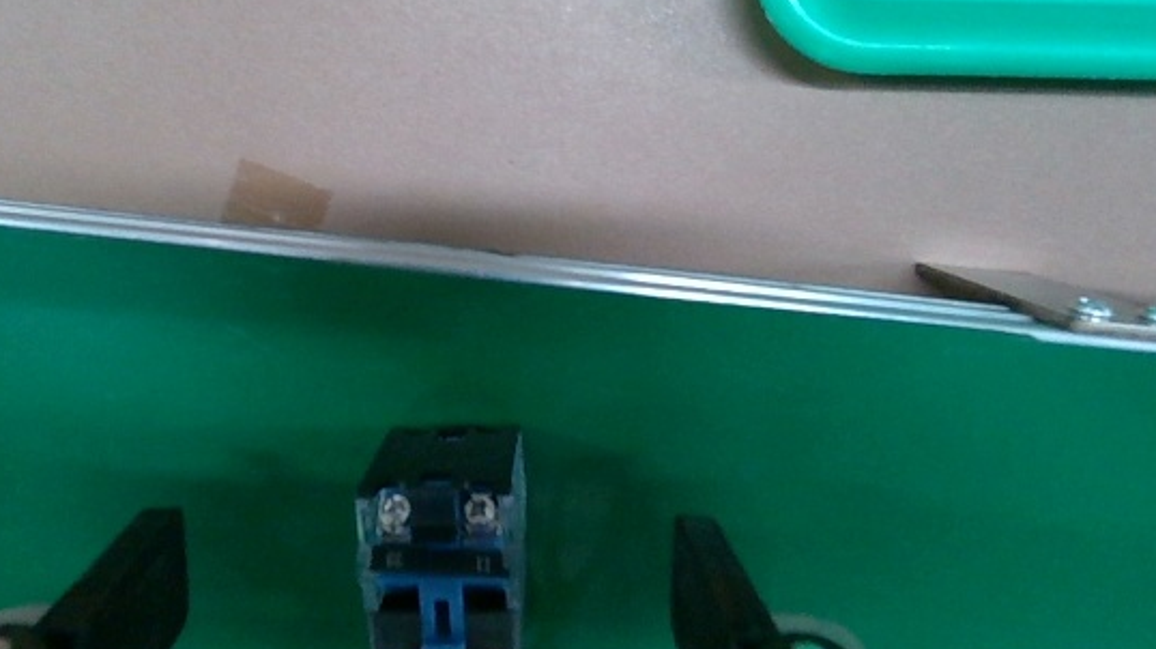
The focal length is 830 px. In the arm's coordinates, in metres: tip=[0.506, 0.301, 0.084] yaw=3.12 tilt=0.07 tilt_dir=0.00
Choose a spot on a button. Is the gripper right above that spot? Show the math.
Button: at (439, 572)
Spot straight below the gripper: (436, 536)
Gap right in the image ≈ 0.003 m
Gap up in the image ≈ 0.003 m
Image right, in the arm's axes = (cos(yaw), sin(yaw)) = (cos(3.12), sin(3.12)) = (-1.000, 0.022)
Image up, in the arm's axes = (-sin(yaw), cos(yaw)) = (-0.022, -1.000)
Move = gap right * image right + gap up * image up = 0.003 * (-1.000, 0.022) + 0.003 * (-0.022, -1.000) = (-0.003, -0.003) m
New position = tip + move = (0.506, 0.301) + (-0.003, -0.003) = (0.503, 0.298) m
Length of the move = sqrt((-0.003)^2 + (-0.003)^2) = 0.004 m
Lined up (within 0.02 m)? 0.004 < 0.02, so yes
